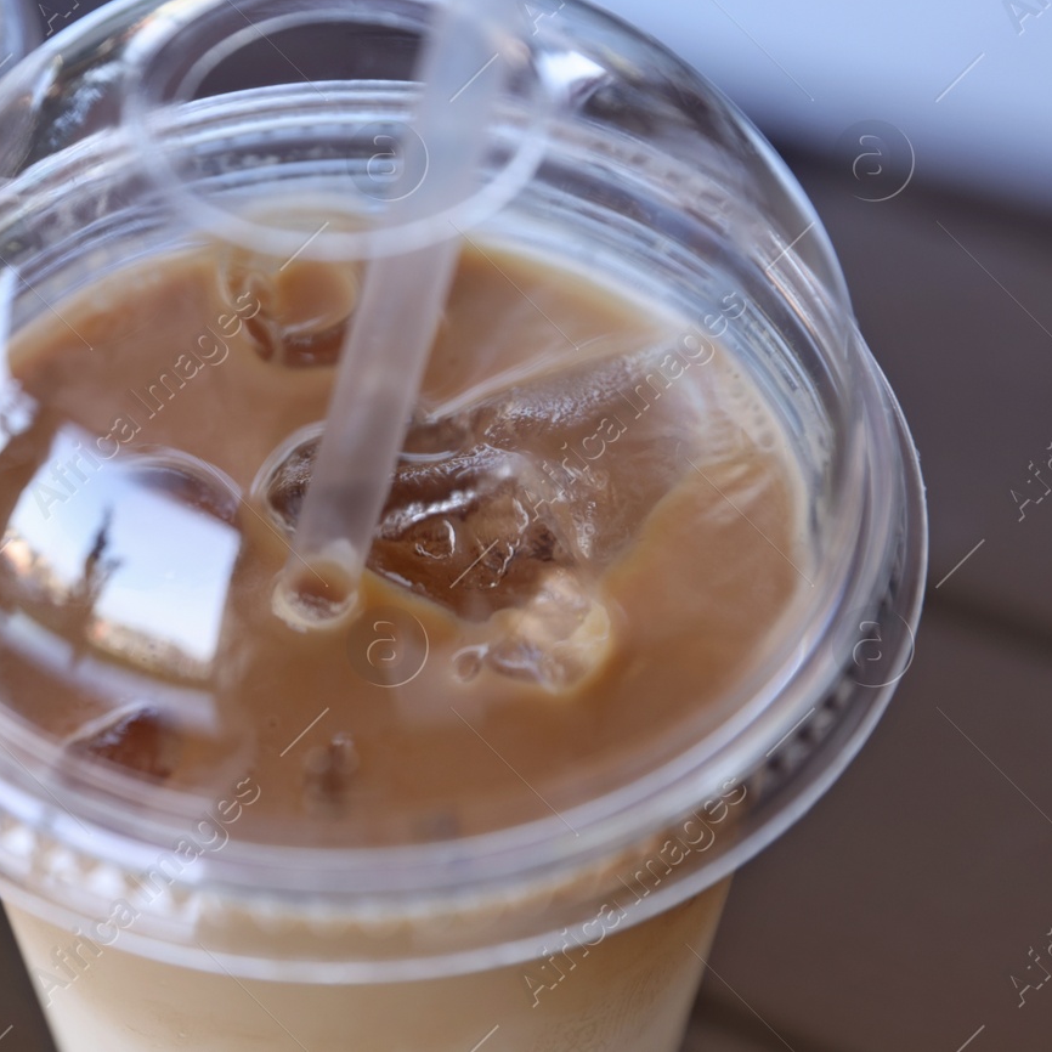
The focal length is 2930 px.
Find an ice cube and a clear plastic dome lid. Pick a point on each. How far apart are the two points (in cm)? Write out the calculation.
Ice cube: pixel (522, 479), depth ≈ 25.6 cm
Clear plastic dome lid: pixel (192, 440), depth ≈ 25.3 cm
Gap in the image plane ≈ 2.9 cm
Depth gap = 25.6 - 25.3 = 0.3 cm
Straight-line distance = sqrt(gap in the image plane^2 + depth gap^2) = sqrt(2.9^2 + 0.3^2) = 2.9 cm
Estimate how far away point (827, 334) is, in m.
0.267
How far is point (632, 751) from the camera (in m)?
0.241
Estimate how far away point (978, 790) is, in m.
0.330
